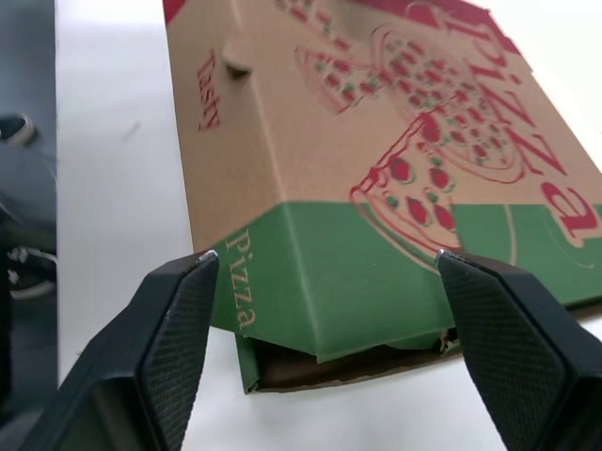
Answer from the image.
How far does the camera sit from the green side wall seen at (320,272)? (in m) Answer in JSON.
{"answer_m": 0.101}
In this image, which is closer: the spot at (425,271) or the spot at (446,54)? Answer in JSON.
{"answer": "spot at (425,271)"}
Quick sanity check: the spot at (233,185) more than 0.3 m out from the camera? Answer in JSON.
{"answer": false}
